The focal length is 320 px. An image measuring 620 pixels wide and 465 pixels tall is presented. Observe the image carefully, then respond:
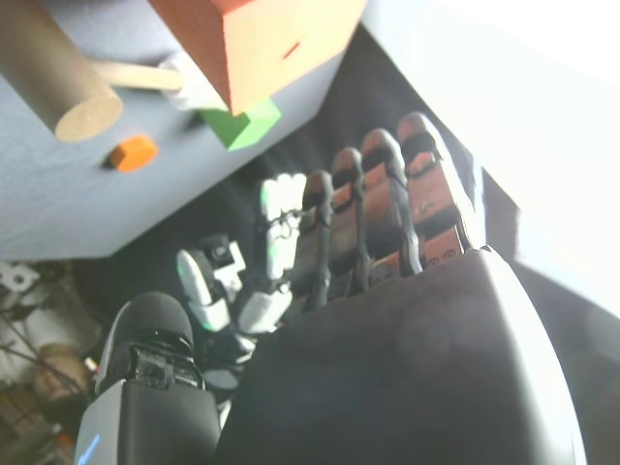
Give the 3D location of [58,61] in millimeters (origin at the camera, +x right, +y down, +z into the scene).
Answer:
(-143, -98, 163)

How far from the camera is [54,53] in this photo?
0.535 feet

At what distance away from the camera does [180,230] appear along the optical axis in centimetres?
83.4

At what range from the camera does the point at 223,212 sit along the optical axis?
0.86 m

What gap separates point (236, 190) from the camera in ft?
2.88

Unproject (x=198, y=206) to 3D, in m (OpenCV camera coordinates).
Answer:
(-0.353, -0.108, 0.844)

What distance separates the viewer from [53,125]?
0.17m

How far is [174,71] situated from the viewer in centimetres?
27.5

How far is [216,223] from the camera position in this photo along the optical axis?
33.77 inches

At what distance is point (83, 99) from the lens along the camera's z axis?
6.55 inches

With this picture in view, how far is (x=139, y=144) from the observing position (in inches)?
14.97

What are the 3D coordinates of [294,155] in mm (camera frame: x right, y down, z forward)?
(-106, -267, 925)
